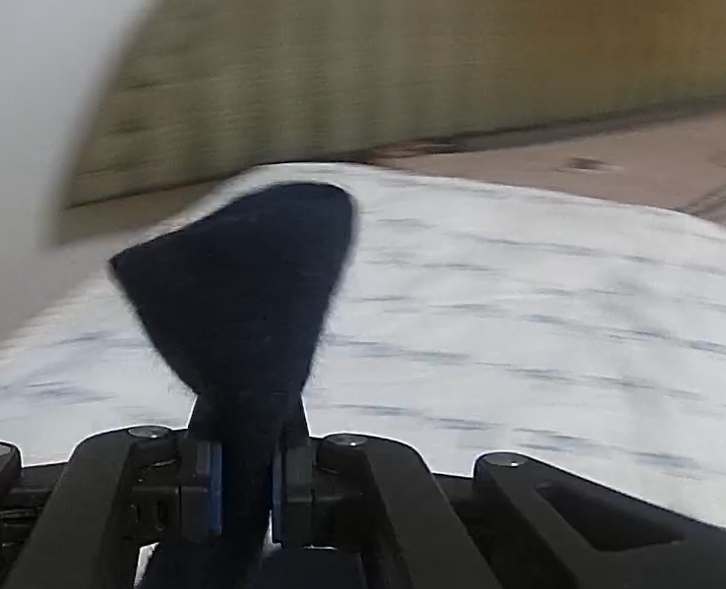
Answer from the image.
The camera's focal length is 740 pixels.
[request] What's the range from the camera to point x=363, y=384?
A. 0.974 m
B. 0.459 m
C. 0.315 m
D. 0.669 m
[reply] B
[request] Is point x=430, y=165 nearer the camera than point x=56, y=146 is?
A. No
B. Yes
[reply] A
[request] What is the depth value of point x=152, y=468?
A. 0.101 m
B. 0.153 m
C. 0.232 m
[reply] A
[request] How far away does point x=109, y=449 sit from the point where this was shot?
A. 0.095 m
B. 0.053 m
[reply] A
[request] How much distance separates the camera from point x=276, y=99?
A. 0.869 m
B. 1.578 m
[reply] A
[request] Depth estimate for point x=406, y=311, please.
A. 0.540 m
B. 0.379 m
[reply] A
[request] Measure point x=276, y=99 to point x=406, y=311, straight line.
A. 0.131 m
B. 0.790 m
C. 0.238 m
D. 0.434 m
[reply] D
